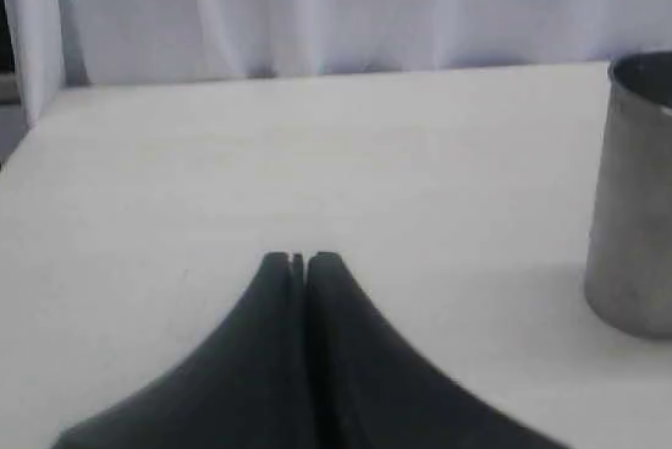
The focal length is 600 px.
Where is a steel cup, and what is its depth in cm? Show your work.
Location: (649, 203)
Opposite edges: (643, 53), (643, 337)
Apparent size = 337 - 53 = 284 px
Real size ≈ 16.0 cm
Distance = focal length × real size / apparent size = 600 × 16.0 / 284 = 33.8 cm
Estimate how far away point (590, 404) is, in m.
0.308
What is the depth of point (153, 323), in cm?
37.0
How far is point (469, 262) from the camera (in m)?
0.404
